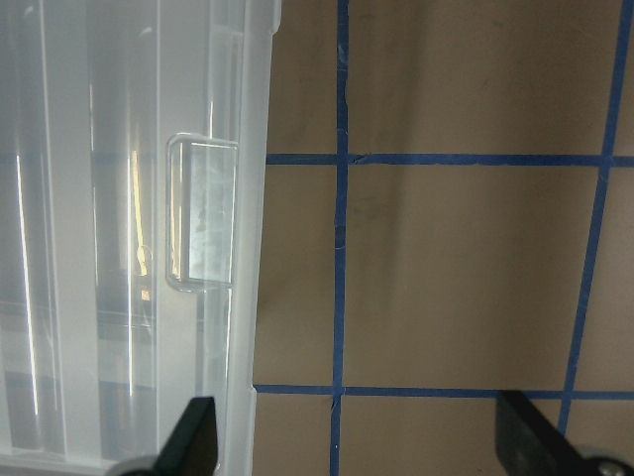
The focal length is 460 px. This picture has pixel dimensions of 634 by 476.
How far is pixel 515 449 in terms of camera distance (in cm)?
13.1

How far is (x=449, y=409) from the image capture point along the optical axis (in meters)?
0.482

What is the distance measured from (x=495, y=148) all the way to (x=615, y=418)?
0.316 m

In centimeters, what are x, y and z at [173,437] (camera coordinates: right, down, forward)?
(-3.8, 5.2, 12.0)

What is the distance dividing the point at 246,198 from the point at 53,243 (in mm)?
180

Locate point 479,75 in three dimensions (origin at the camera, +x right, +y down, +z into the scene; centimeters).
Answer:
(13.9, -14.0, 39.8)

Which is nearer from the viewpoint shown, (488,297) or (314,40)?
(314,40)

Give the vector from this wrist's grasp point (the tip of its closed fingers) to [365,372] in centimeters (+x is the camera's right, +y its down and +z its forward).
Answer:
(3.5, 8.0, 31.3)

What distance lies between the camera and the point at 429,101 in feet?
1.328

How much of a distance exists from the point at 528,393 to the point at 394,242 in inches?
8.46

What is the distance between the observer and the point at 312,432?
19.44 inches

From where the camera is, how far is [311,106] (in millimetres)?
409

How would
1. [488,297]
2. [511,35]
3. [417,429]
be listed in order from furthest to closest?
1. [417,429]
2. [488,297]
3. [511,35]

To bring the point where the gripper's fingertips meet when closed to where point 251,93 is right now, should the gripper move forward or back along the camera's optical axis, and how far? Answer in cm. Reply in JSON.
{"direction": "forward", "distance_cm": 8.8}

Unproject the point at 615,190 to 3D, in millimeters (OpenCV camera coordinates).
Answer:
(271, -43, 419)

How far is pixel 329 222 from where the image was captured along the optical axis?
1.427 ft

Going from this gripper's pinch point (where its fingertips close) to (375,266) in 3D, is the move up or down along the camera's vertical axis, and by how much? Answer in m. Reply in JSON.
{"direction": "up", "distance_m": 0.030}

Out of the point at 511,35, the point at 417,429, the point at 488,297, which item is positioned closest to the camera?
the point at 511,35

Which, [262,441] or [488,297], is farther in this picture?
[262,441]

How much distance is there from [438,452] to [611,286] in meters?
0.246

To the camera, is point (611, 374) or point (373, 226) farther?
point (611, 374)

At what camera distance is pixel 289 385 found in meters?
0.480

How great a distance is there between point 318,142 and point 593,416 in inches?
15.78

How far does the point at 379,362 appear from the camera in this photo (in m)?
0.470

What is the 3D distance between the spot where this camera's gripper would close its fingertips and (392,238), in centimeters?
28.9

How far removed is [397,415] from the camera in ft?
1.592

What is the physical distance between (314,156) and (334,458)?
1.068 ft
